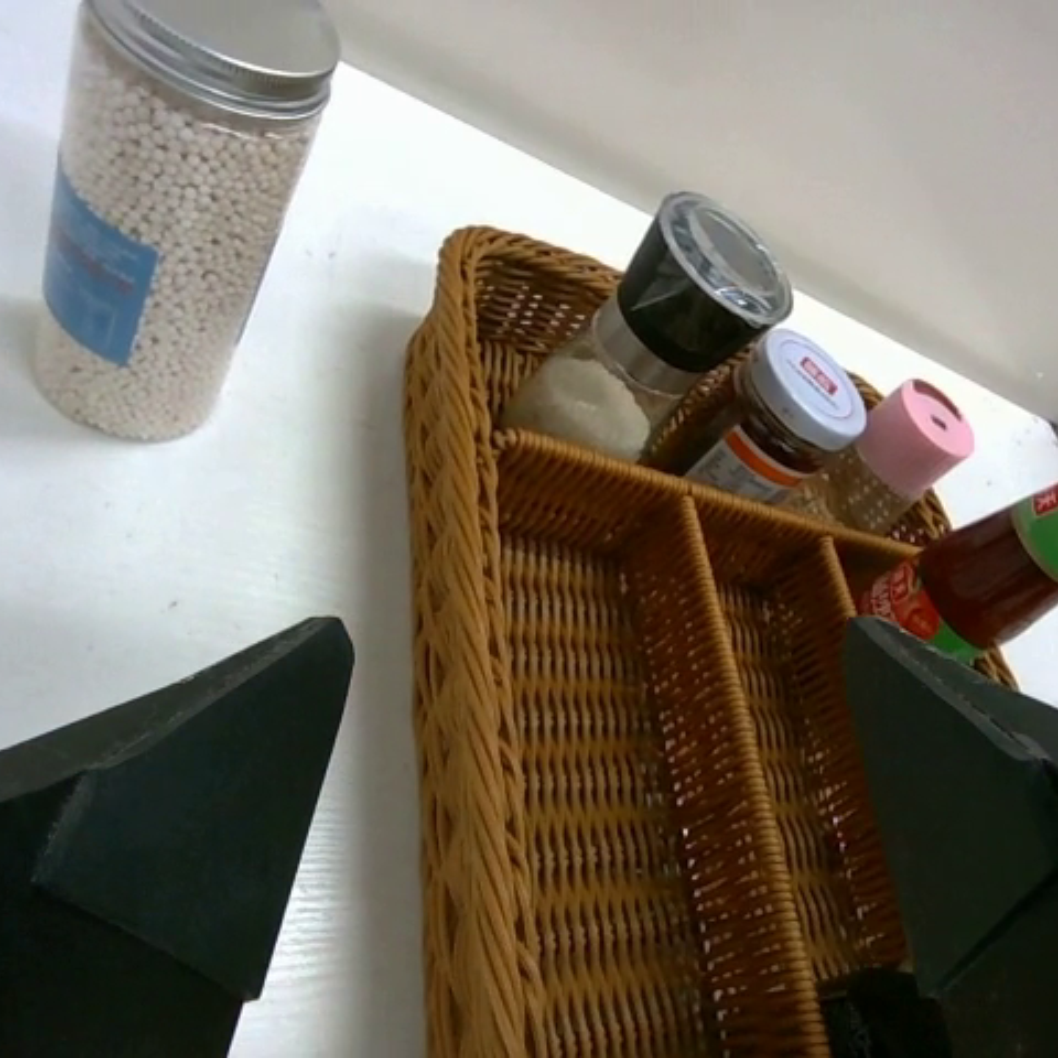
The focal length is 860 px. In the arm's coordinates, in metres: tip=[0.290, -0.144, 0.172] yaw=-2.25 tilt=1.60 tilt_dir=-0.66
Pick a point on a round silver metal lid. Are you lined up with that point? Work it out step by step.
Round silver metal lid: pixel (250, 56)
Going straight down, the gripper lands at: (302, 894)
Offset right in the picture ~ -0.095 m
Offset up in the picture ~ 0.135 m
Picture right, in the arm's axes = (cos(yaw), sin(yaw)) = (cos(-2.25), sin(-2.25)) = (-0.628, -0.778)
Picture up, in the arm's axes = (-sin(yaw), cos(yaw)) = (0.778, -0.628)
Move = offset right * picture right + offset up * picture up = -0.095 * (-0.628, -0.778) + 0.135 * (0.778, -0.628) = (0.165, -0.011) m
Target = tip + move = (0.290, -0.144) + (0.165, -0.011) = (0.455, -0.155) m
Distance to move = sqrt(0.165**2 + (-0.011)**2) = 0.165 m
Lined up (within 0.02 m)? 0.165 >= 0.02, so no
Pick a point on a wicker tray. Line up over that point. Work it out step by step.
Wicker tray: pixel (651, 847)
Going straight down, the gripper lands at: (302, 894)
Offset right in the picture ~ 0.120 m
Offset up in the picture ~ 0.038 m
Picture right, in the arm's axes = (cos(yaw), sin(yaw)) = (cos(-2.25), sin(-2.25)) = (-0.628, -0.778)
Picture up, in the arm's axes = (-sin(yaw), cos(yaw)) = (0.778, -0.628)
Move = offset right * picture right + offset up * picture up = 0.120 * (-0.628, -0.778) + 0.038 * (0.778, -0.628) = (-0.046, -0.117) m
Target = tip + move = (0.290, -0.144) + (-0.046, -0.117) = (0.244, -0.261) m
Distance to move = sqrt((-0.046)**2 + (-0.117)**2) = 0.126 m
Lined up before moving (within 0.02 m)? 0.126 >= 0.02, so no
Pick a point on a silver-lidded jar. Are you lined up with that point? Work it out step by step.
Silver-lidded jar: pixel (197, 98)
Going straight down, the gripper lands at: (302, 894)
Offset right in the picture ~ -0.102 m
Offset up in the picture ~ 0.127 m
Picture right, in the arm's axes = (cos(yaw), sin(yaw)) = (cos(-2.25), sin(-2.25)) = (-0.628, -0.778)
Picture up, in the arm's axes = (-sin(yaw), cos(yaw)) = (0.778, -0.628)
Move = offset right * picture right + offset up * picture up = -0.102 * (-0.628, -0.778) + 0.127 * (0.778, -0.628) = (0.163, 0.000) m
Target = tip + move = (0.290, -0.144) + (0.163, 0.000) = (0.453, -0.144) m
Distance to move = sqrt(0.163**2 + 0.000**2) = 0.163 m
Lined up (within 0.02 m)? 0.163 >= 0.02, so no
